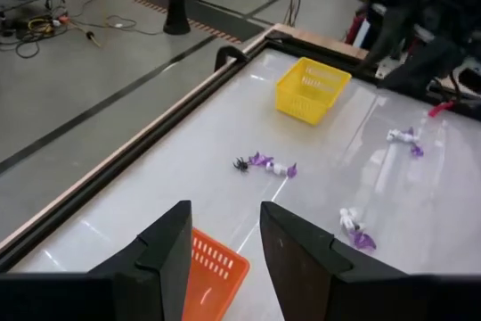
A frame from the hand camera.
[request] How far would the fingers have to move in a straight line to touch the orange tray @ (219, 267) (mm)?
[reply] 254mm.
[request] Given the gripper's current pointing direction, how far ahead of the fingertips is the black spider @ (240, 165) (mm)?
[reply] 353mm.
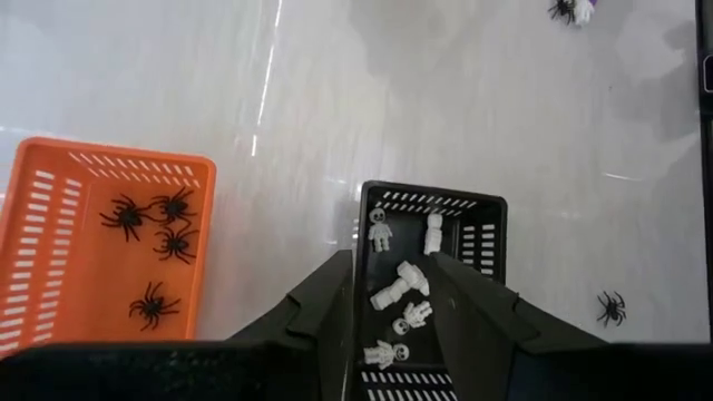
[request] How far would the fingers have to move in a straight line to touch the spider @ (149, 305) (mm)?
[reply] 230mm.
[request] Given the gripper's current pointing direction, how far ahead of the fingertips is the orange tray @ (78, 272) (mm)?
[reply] 125mm.
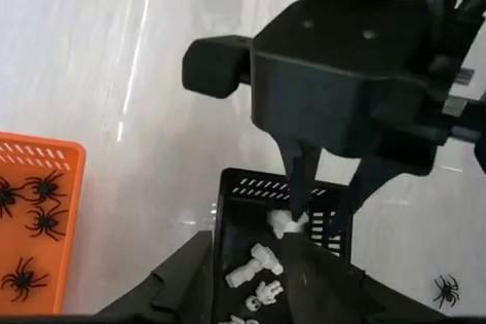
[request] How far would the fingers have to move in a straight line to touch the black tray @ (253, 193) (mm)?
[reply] 188mm.
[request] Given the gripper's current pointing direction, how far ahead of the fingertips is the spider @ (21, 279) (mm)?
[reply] 122mm.
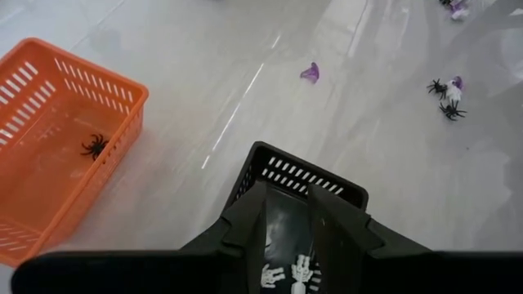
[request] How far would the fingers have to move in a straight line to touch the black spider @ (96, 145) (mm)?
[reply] 219mm.
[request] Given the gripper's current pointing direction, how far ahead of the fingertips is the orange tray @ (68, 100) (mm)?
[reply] 162mm.
